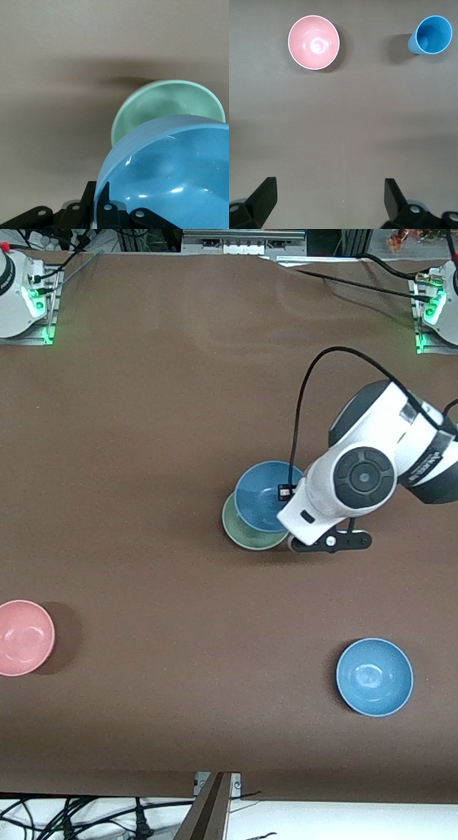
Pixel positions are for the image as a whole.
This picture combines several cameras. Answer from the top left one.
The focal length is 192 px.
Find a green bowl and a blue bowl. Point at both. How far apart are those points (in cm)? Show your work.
Green bowl: at (166, 106), depth ~ 26.6 cm
Blue bowl: at (187, 178), depth ~ 17.4 cm
Offset across the image ~ 7.3 cm
Depth offset = 26.6 - 17.4 = 9.2 cm
Distance = sqrt(offset across the image**2 + depth offset**2) = sqrt(7.3**2 + 9.2**2) = 11.7 cm
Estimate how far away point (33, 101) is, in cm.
26.3
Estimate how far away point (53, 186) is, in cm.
33.0
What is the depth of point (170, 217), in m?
0.167
